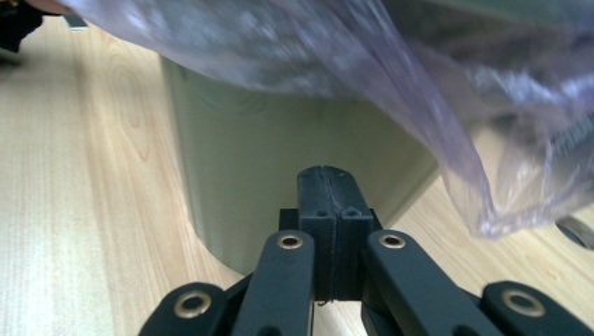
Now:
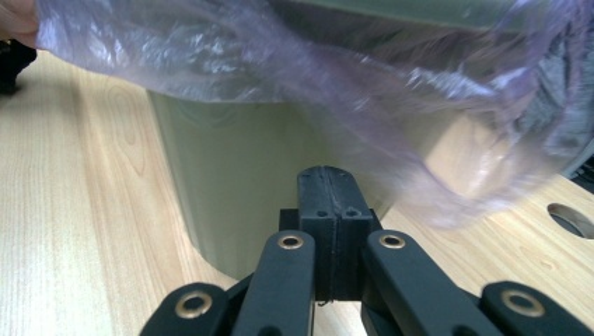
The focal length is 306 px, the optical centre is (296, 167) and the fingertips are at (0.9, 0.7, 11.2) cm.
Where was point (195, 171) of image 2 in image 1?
[211, 162]
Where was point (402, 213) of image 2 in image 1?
[410, 215]
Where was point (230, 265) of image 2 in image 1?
[236, 259]
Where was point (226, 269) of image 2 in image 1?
[231, 263]
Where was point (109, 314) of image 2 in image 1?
[110, 303]
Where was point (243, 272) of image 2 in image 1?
[248, 267]
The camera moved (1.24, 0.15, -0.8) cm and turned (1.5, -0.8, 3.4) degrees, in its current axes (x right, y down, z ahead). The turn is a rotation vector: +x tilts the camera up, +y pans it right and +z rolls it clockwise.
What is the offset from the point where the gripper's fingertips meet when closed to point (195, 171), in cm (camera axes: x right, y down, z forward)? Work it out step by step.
In image 1: (211, 162)
Lens distortion: small
Corrected for the turn = (211, 162) rotated by (-1.5, 0.8, -3.4) degrees = (216, 175)
Parallax in x = 216 - 195 = 21 px
Pixels from centre = 216 - 296 = -80 px
Depth = (focal length × move right - pixels from centre × move ahead) / parallax = (306 × 1.24 - (-80) × (-0.8)) / 21 = (379.44 - 64) / 21 = 315.44 / 21 = 15.0 cm
Right of the camera = (x - centre x) × depth / focal length = (195 - 296) × 15.0 / 306 = -5.0 cm
Down from the camera = (y - centre y) × depth / focal length = (171 - 167) × 15.0 / 306 = 0.2 cm
From the fingertips = (right, down, depth) - fingertips = (-5.0, 0.2, 15.0) - (0.9, 0.7, 11.2) = (-5.9, -0.5, 3.8) cm
Would closing now pinch that exact spot? no
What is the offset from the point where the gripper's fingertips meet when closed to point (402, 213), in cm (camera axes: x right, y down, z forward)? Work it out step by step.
In image 1: (410, 215)
Lens distortion: small
Corrected for the turn = (410, 215) rotated by (-1.5, 0.8, -3.4) degrees = (418, 216)
Parallax in x = 418 - 402 = 16 px
Pixels from centre = 418 - 296 = 122 px
Depth = (focal length × move right - pixels from centre × move ahead) / parallax = (306 × 1.24 - 122 × (-0.8)) / 16 = (379.44 - (-97.6)) / 16 = 477.04 / 16 = 29.8 cm
Right of the camera = (x - centre x) × depth / focal length = (402 - 296) × 29.8 / 306 = 10.3 cm
Down from the camera = (y - centre y) × depth / focal length = (213 - 167) × 29.8 / 306 = 4.5 cm
From the fingertips = (right, down, depth) - fingertips = (10.3, 4.5, 29.8) - (0.9, 0.7, 11.2) = (9.4, 3.8, 18.6) cm
Would closing now pinch that exact spot? no
